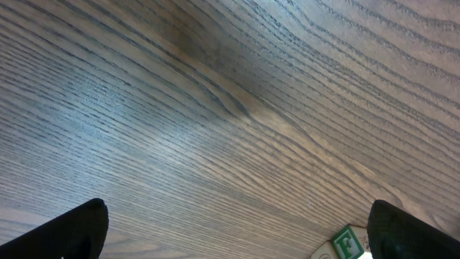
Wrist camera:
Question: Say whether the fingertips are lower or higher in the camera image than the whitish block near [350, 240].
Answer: Higher

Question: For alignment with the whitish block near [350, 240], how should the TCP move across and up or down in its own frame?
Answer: 11.3 centimetres to the right, 13.3 centimetres down

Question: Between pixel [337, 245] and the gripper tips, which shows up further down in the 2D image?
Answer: Pixel [337, 245]

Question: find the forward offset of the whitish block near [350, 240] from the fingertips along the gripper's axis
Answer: About 9.6 centimetres

